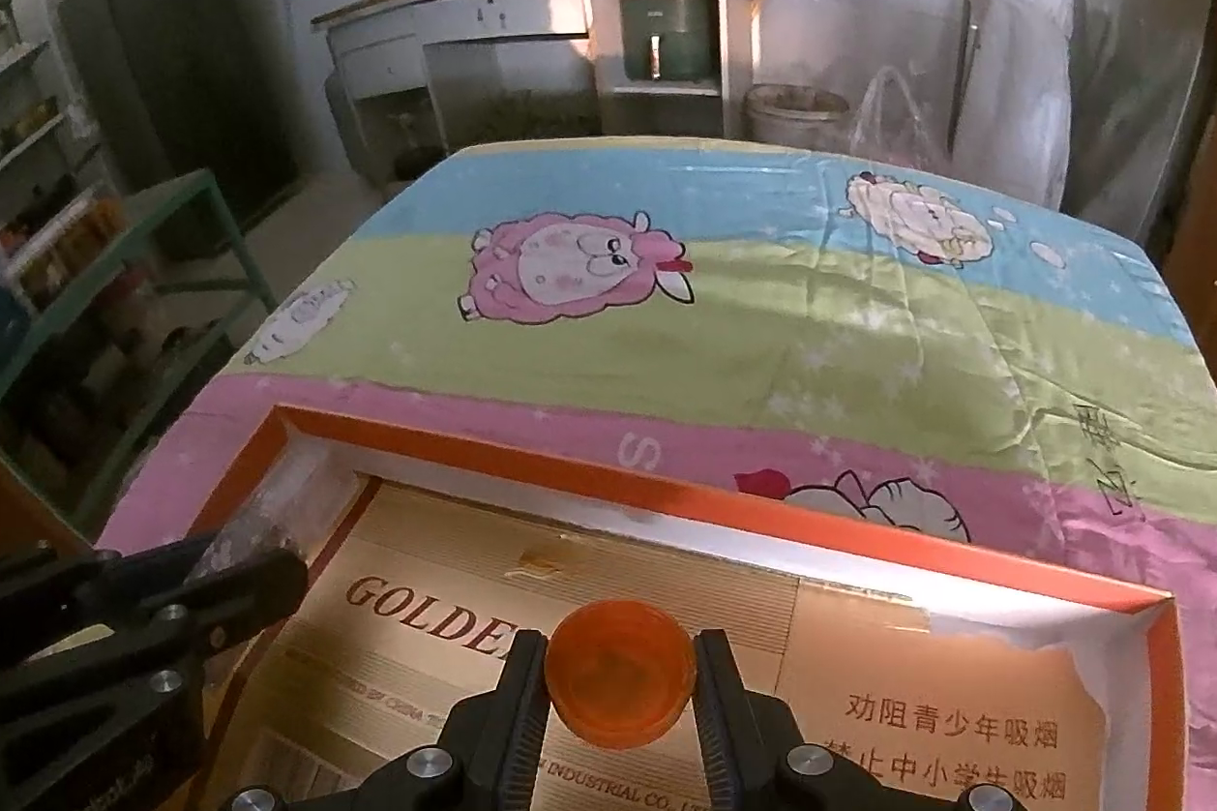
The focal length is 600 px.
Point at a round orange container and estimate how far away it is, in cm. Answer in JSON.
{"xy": [622, 683], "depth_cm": 10.5}
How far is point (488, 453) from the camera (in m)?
0.167
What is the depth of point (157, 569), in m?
0.123
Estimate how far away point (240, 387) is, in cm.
25.3
